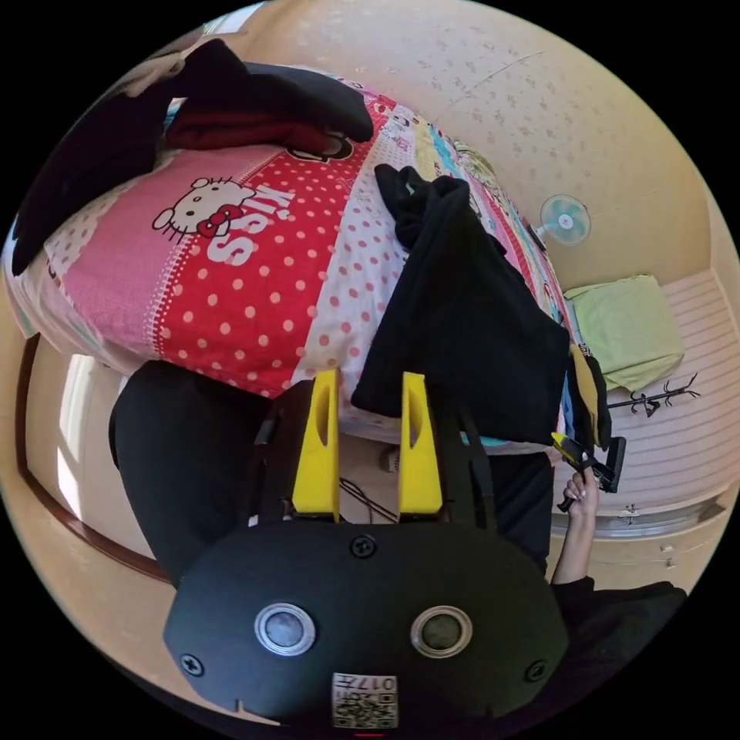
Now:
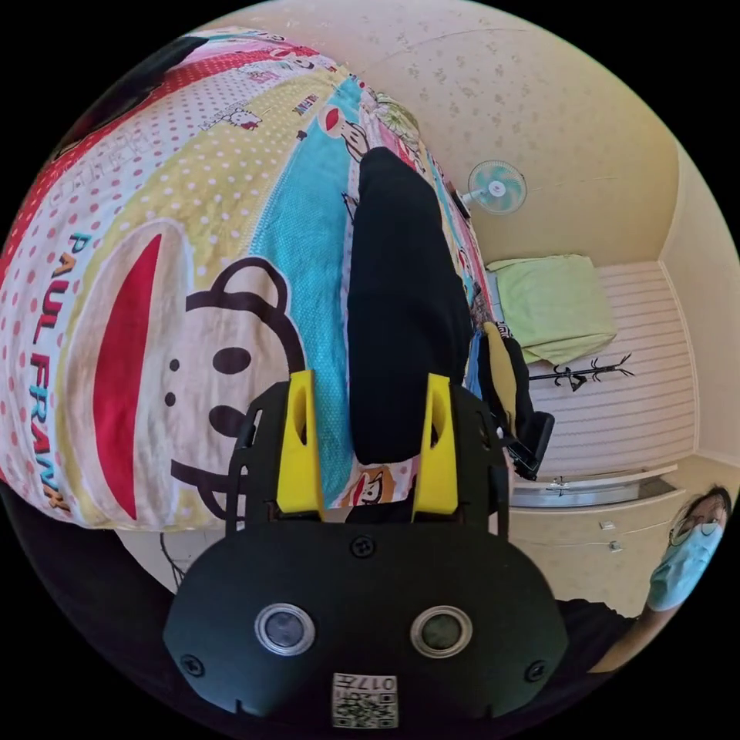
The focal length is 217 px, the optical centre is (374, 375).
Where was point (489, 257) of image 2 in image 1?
[566, 285]
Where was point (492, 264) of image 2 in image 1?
[569, 292]
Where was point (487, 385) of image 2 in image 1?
[575, 395]
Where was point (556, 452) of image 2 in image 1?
[633, 484]
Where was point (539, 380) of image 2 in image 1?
[619, 408]
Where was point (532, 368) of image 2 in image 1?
[611, 396]
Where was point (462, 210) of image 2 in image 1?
[538, 243]
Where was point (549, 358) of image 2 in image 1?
[626, 384]
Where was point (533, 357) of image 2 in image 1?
[612, 384]
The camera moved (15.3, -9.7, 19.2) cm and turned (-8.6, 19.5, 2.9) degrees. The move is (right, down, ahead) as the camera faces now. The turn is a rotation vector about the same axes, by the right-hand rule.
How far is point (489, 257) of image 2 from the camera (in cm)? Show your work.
Match in image 1: (566, 285)
Lens distortion: too large to triangulate
Depth by eye: about 202.3 cm
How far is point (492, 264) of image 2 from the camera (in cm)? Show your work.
Match in image 1: (569, 292)
Lens distortion: too large to triangulate
Depth by eye: about 203.4 cm
